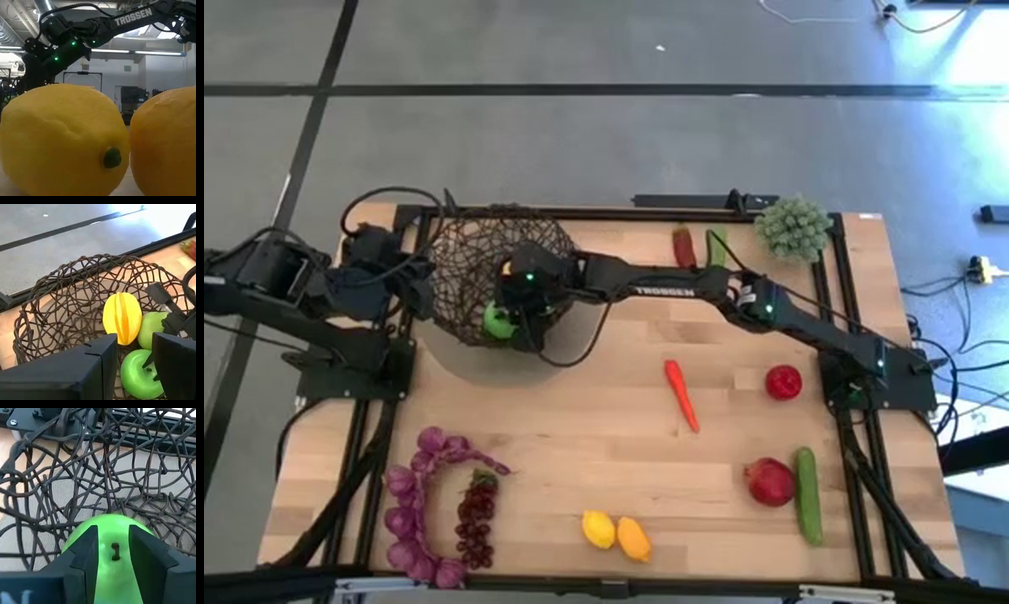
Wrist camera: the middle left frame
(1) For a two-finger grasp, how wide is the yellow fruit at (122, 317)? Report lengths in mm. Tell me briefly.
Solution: The yellow fruit at (122, 317): about 75 mm.
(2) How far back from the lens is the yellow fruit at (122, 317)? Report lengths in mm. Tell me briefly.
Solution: Roughly 369 mm from the viewpoint.
